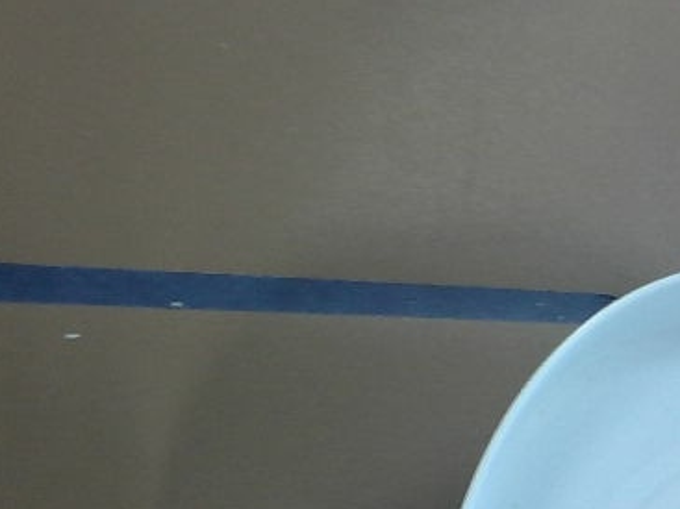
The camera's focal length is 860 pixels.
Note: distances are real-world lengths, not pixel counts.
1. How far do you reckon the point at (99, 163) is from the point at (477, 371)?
Around 0.120 m, point to point.
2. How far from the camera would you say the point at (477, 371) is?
0.247 m, roughly.
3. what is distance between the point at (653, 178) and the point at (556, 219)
It comes to 0.044 m.
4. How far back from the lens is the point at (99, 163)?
Depth: 0.235 m.
